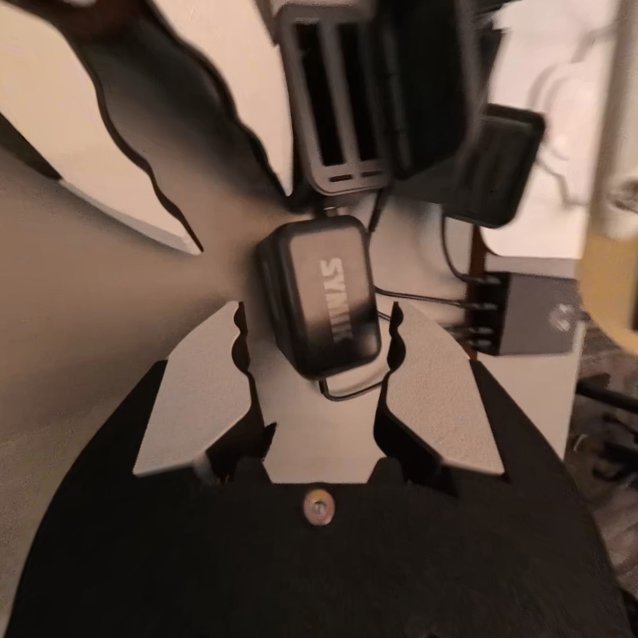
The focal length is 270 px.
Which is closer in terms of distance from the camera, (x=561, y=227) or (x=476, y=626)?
(x=476, y=626)

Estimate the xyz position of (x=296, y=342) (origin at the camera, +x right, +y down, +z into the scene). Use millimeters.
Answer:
(-10, 11, 123)

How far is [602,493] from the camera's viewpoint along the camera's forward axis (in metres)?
1.82

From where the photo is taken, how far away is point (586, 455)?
5.445 feet

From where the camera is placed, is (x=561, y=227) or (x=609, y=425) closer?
(x=561, y=227)

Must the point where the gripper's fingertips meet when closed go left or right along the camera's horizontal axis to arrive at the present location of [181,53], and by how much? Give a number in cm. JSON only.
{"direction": "left", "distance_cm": 7.1}

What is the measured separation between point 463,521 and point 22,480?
213mm

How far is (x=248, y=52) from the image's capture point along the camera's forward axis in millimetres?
92

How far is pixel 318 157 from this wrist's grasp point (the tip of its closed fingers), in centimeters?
6.9

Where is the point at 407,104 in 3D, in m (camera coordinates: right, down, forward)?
(0.043, -0.104, 0.129)

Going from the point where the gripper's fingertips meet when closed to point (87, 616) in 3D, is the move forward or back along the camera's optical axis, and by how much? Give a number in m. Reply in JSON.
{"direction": "back", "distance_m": 0.106}

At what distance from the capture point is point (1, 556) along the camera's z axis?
0.475ft

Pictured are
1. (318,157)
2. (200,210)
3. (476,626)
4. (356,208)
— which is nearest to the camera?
(476,626)

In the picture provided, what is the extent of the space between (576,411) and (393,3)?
2131mm

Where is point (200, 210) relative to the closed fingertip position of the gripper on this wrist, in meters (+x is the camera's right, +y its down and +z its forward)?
(-0.068, -0.053, 0.009)

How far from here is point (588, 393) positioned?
1.39 m

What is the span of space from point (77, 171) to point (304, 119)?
8.9 centimetres

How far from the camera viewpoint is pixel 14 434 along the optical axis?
0.454 ft

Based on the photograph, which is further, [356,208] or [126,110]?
[356,208]

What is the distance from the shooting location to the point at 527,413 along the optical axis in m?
0.28

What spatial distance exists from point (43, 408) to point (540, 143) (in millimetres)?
329

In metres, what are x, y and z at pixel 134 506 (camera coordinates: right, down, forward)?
(-0.037, 0.037, 0.053)

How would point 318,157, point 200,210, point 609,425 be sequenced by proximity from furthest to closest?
point 609,425 > point 200,210 > point 318,157

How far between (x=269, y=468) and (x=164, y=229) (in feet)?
0.55

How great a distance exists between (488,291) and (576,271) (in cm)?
13.4

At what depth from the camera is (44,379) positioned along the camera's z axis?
13.9 cm

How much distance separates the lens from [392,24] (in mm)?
124
